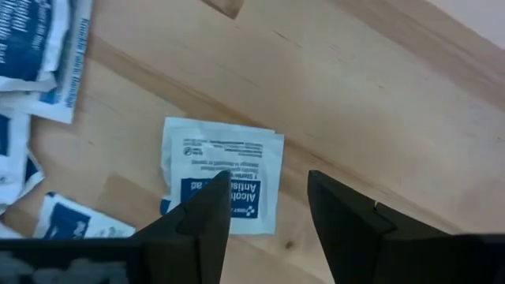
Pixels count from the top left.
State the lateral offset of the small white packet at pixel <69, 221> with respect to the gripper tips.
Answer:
4.0 in to the left, approximately.
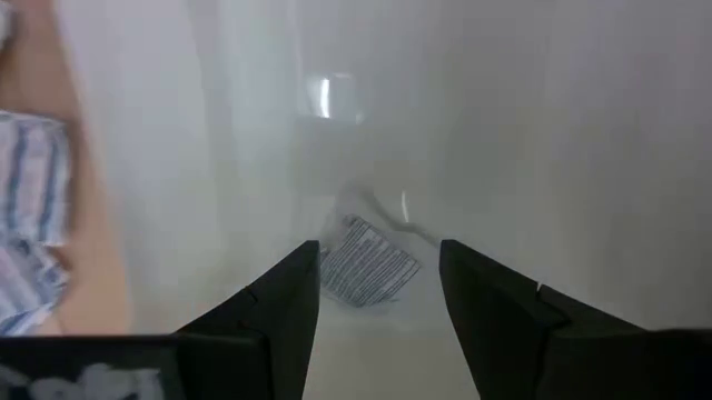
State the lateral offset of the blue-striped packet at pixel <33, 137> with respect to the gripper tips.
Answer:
5.6 in to the left, approximately.
